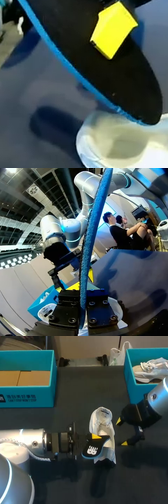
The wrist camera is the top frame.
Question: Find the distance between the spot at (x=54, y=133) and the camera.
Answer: around 28.5 cm

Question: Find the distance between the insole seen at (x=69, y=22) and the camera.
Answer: around 10.5 cm

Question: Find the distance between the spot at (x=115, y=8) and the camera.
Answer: around 11.9 cm

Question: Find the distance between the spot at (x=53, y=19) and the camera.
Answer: around 9.6 cm

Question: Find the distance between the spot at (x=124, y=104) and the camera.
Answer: around 11.1 cm

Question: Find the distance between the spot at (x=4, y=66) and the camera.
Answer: around 42.2 cm

